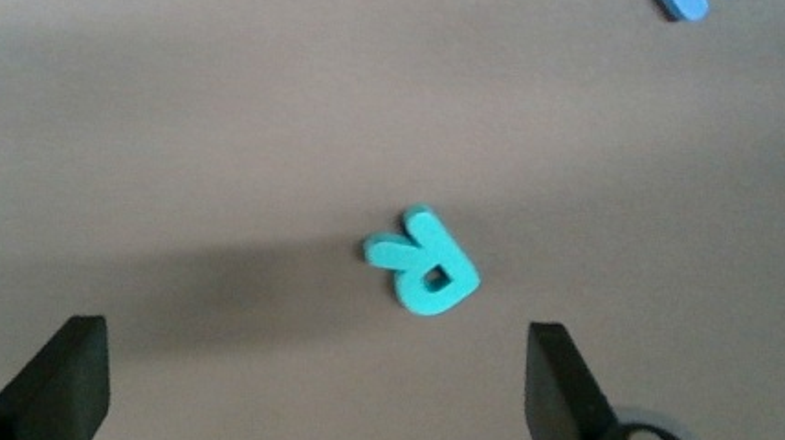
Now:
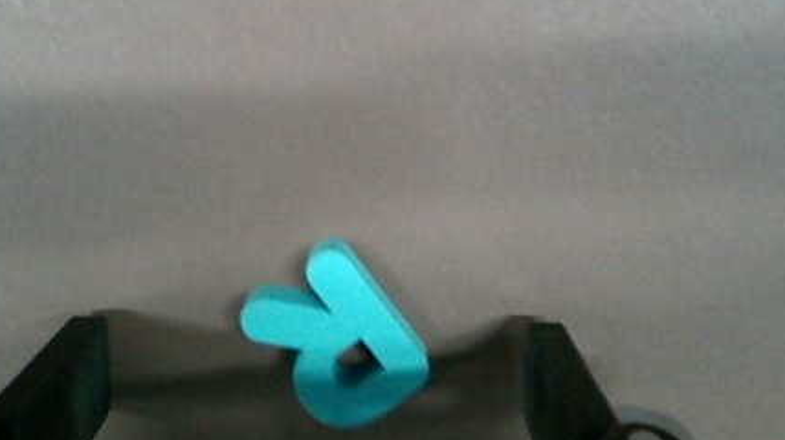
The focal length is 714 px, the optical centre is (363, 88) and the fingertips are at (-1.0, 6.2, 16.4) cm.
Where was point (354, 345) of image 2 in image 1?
[434, 268]
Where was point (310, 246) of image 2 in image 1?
[404, 208]
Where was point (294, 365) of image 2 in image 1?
[398, 279]
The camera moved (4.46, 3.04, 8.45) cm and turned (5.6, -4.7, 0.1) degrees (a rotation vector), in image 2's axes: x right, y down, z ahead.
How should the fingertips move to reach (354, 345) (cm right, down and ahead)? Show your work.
Match in image 1: (434, 268)
Lens distortion: small
With the camera's turn undone = (434, 268) rotated by (-5.6, 4.7, -0.1) degrees = (497, 347)
Disparity in x = 497 - 354 = 143 px
Pixels from centre = 497 - 363 = 134 px
Depth = (focal length * move right - pixels from centre * move ahead) / disparity = (714 * 4.46 - 134 * 8.45) / 143 = (3184.44 - 1132.3) / 143 = 2052.14 / 143 = 14.4 cm
Right of the camera = (x - centre x) * depth / focal length = (354 - 363) * 14.4 / 714 = -0.2 cm
Down from the camera = (y - centre y) * depth / focal length = (345 - 88) * 14.4 / 714 = 5.2 cm
From the fingertips = (right, down, depth) - fingertips = (-0.2, 5.2, 14.4) - (-1.0, 6.2, 16.4) = (0.8, -1.0, -2.0) cm
Is that point where the fingertips would close? maybe
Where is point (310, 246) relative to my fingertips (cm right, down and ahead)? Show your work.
Match in image 1: (404, 208)
Lens distortion: small
With the camera's turn undone = (404, 208) rotated by (-5.6, 4.7, -0.1) degrees = (465, 282)
Disparity in x = 465 - 310 = 155 px
Pixels from centre = 465 - 363 = 102 px
Depth = (focal length * move right - pixels from centre * move ahead) / disparity = (714 * 4.46 - 102 * 8.45) / 155 = (3184.44 - 861.9) / 155 = 2322.54 / 155 = 15.0 cm
Right of the camera = (x - centre x) * depth / focal length = (310 - 363) * 15.0 / 714 = -1.1 cm
Down from the camera = (y - centre y) * depth / focal length = (246 - 88) * 15.0 / 714 = 3.3 cm
From the fingertips = (right, down, depth) - fingertips = (-1.1, 3.3, 15.0) - (-1.0, 6.2, 16.4) = (-0.1, -2.9, -1.4) cm
Is that point where the fingertips would close? no
